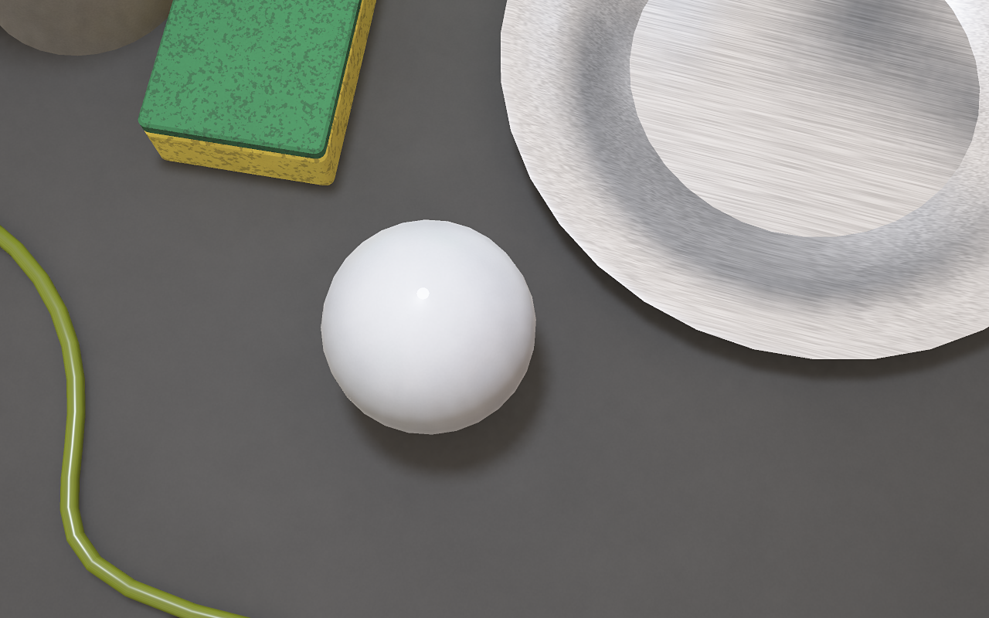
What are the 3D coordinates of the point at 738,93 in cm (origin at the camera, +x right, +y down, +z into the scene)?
(8.9, -7.9, 40.4)

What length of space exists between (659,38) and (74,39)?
0.214 m

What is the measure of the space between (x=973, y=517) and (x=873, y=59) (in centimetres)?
16.7

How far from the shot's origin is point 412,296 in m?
0.314

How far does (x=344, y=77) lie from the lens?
0.386m

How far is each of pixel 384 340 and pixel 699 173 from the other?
0.470 feet

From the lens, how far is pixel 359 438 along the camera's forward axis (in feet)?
1.213

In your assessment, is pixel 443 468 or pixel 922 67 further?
pixel 922 67

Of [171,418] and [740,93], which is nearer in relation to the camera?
[171,418]

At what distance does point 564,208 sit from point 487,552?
0.385 ft

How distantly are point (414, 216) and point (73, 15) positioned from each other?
0.138 meters

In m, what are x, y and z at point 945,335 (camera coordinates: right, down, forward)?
(0.148, 0.009, 0.364)

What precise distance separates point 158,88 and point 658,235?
0.177 m

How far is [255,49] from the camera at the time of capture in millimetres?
381

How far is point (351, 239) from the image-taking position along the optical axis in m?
0.391

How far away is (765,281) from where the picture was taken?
37.5 centimetres

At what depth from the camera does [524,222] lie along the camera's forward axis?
39.3 centimetres

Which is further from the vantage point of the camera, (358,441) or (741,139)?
(741,139)

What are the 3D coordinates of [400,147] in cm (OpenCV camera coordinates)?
(-3.4, -5.9, 40.2)

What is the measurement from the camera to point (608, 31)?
40.8cm

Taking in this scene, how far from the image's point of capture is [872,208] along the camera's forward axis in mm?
391
